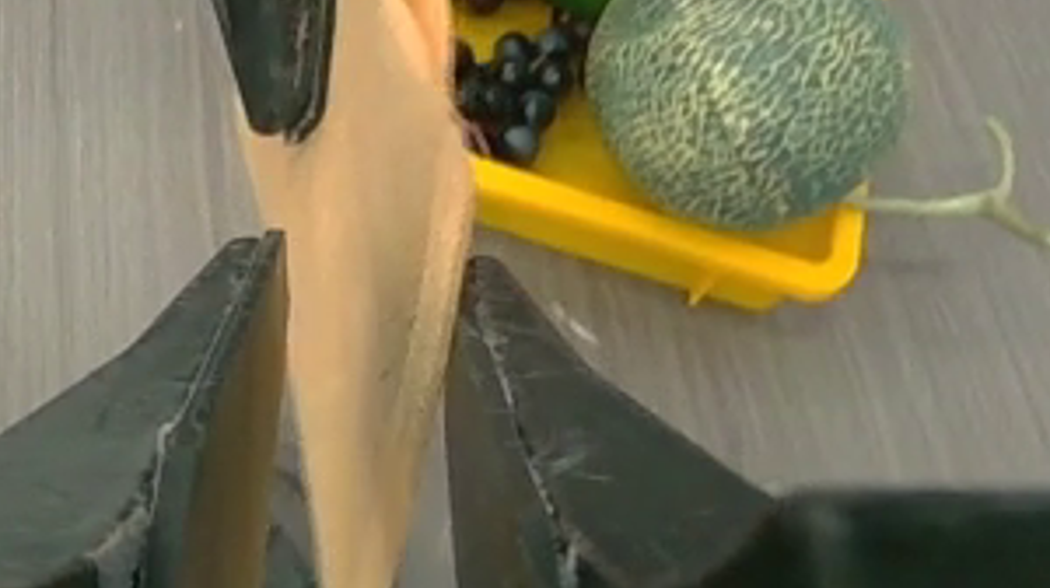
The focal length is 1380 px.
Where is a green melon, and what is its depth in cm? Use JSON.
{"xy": [747, 57], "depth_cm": 47.6}
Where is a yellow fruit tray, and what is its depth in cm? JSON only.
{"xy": [575, 204], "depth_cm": 53.2}
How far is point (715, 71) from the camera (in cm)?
47.8
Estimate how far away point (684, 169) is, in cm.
49.3
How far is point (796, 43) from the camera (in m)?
0.474
